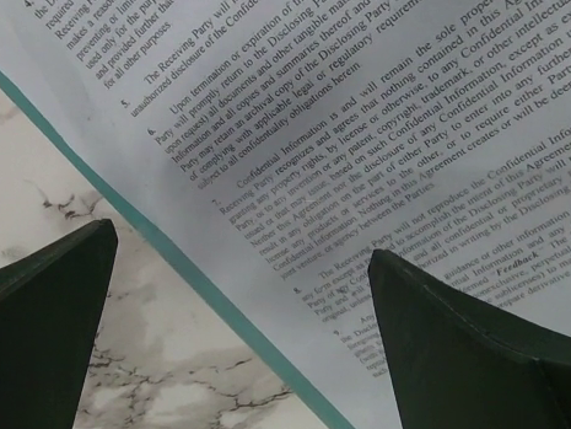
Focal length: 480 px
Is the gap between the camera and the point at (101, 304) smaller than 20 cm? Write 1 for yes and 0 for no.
1
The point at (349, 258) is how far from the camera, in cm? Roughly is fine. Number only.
18
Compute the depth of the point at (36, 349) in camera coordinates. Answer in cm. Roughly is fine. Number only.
10
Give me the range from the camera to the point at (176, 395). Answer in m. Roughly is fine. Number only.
0.23
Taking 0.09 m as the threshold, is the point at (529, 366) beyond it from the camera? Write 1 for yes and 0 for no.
0
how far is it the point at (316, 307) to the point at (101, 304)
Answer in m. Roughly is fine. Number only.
0.09
